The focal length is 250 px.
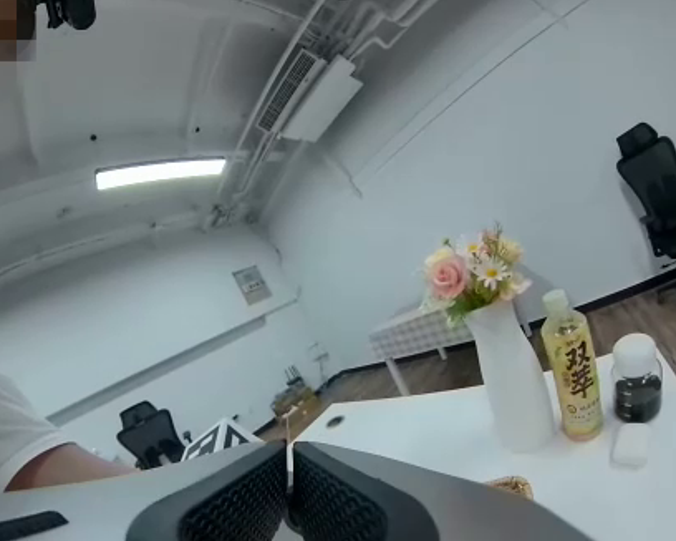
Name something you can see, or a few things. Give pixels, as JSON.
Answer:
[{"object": "thin sheet", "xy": [289, 465]}]

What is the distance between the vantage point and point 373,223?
2842mm

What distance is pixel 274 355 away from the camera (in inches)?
126.35

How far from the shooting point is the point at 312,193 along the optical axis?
3.253m

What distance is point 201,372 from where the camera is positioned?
2.509 m

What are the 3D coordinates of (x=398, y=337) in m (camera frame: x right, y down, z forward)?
(0.451, 0.479, 1.799)

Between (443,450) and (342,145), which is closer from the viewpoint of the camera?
(443,450)

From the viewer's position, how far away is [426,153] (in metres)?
2.325

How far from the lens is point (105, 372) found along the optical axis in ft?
5.865

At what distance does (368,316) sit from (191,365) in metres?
2.265

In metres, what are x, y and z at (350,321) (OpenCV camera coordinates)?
(0.175, 0.669, 3.327)

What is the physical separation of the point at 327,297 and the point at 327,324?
1.398 ft

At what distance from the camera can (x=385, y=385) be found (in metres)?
2.600

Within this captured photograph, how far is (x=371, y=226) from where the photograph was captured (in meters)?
2.852

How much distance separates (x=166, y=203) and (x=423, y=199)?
9.581 feet

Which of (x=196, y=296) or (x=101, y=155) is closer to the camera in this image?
(x=101, y=155)

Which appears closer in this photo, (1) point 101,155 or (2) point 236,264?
(1) point 101,155

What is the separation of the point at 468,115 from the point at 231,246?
320.4 cm
